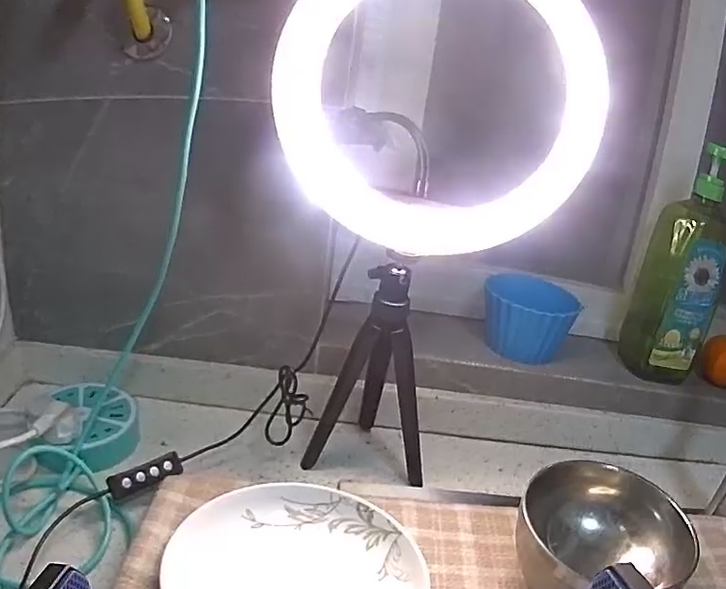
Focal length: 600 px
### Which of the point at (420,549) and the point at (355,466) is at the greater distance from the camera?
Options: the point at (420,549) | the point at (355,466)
the point at (355,466)

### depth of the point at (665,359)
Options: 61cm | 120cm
61cm

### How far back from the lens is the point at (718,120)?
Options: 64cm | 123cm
64cm

